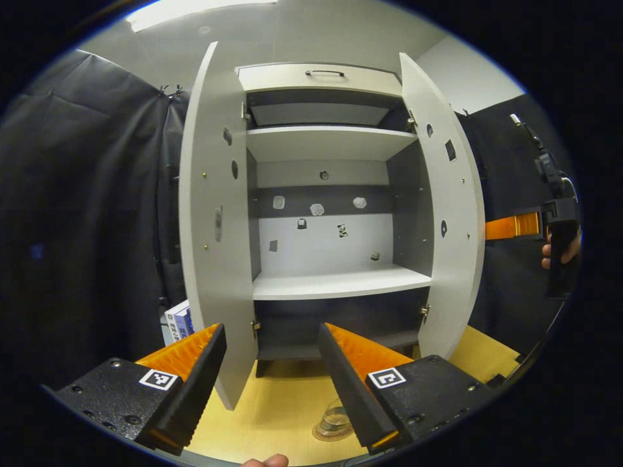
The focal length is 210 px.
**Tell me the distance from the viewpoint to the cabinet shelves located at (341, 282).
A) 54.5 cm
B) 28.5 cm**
A

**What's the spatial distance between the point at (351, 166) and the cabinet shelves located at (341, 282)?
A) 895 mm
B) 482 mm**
B

